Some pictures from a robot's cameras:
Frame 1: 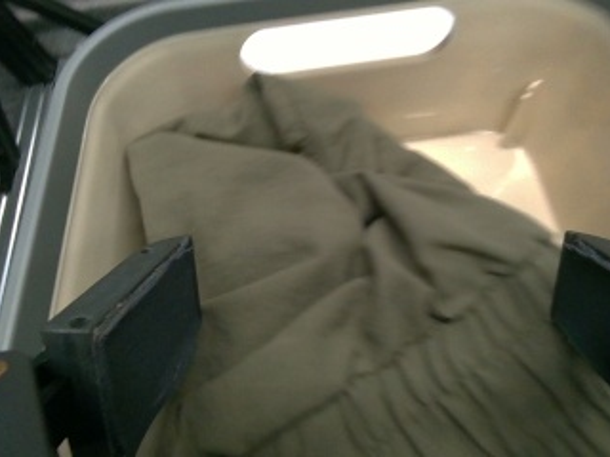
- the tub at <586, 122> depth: 6.1 inches
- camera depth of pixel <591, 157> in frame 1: 6.1 inches
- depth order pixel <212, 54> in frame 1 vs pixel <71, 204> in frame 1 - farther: Pixel <212, 54> in frame 1
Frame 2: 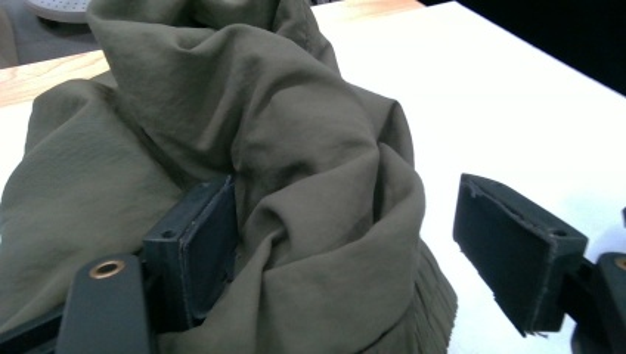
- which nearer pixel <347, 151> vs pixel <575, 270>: Pixel <575, 270>
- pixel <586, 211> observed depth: 8.6 inches
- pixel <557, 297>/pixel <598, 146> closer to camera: Pixel <557, 297>
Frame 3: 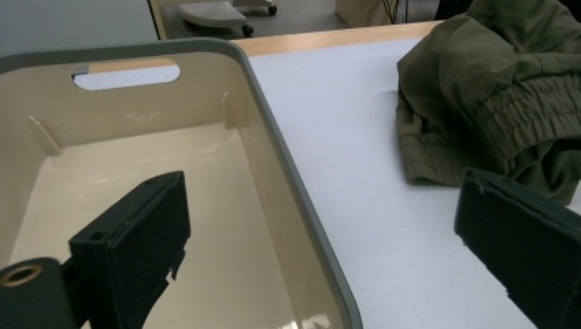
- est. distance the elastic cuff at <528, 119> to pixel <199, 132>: 10.7 inches
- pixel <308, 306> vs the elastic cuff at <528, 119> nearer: Pixel <308, 306>
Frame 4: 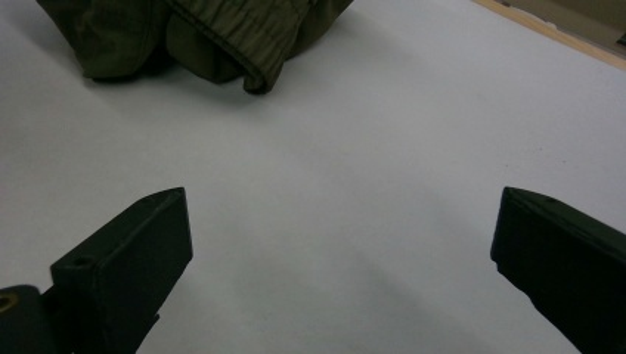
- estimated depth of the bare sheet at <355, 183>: 6.1 inches
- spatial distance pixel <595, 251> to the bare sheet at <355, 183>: 3.9 inches
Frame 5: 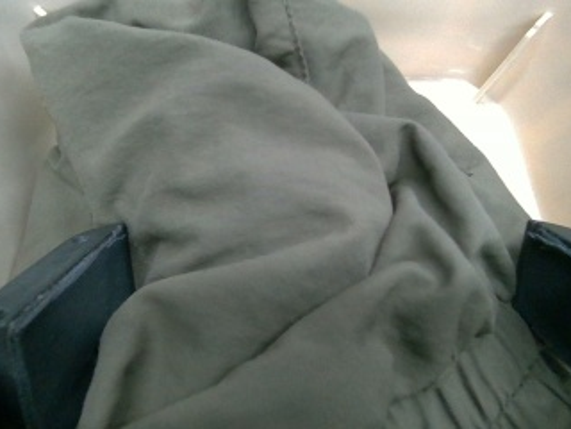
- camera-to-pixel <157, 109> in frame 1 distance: 6.8 inches
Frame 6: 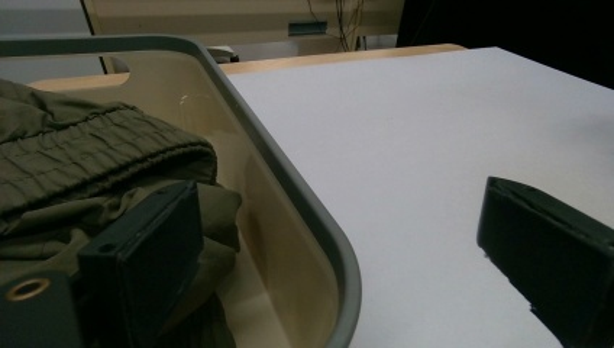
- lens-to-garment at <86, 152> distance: 5.3 inches
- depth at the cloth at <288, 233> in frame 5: 3.3 inches
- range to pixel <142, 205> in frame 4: 2.9 inches
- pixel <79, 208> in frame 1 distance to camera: 5.2 inches
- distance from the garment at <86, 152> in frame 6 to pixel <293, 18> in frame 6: 61.0 inches
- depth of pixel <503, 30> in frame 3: 10.3 inches
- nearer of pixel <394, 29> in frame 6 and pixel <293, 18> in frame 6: Pixel <293, 18> in frame 6
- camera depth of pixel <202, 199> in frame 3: 9.8 inches
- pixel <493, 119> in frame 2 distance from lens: 10.8 inches
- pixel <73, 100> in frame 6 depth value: 6.2 inches
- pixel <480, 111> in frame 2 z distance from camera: 11.1 inches
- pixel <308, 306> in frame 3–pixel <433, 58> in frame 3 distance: 9.9 inches
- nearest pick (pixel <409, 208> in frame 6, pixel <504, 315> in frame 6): Pixel <504, 315> in frame 6
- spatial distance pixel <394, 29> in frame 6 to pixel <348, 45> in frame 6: 12.8 inches
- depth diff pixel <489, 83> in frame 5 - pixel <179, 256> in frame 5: 2.8 inches
